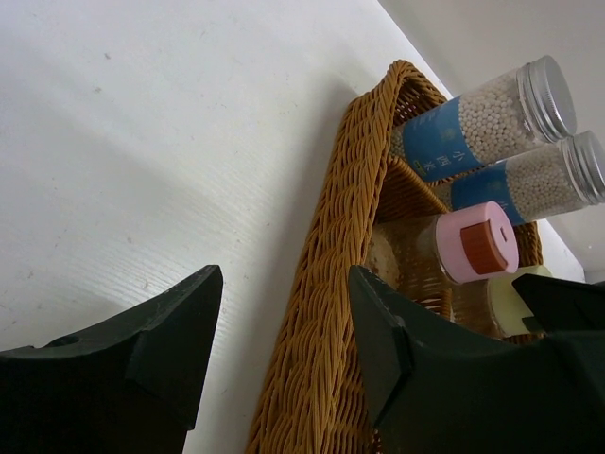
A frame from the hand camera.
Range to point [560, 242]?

723 mm.

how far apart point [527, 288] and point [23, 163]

299 mm.

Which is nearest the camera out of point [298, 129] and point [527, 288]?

Point [527, 288].

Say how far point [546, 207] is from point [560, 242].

538 mm.

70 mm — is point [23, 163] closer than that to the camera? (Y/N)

N.

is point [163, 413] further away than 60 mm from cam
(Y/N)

Y.

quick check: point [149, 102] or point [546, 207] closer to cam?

Point [149, 102].

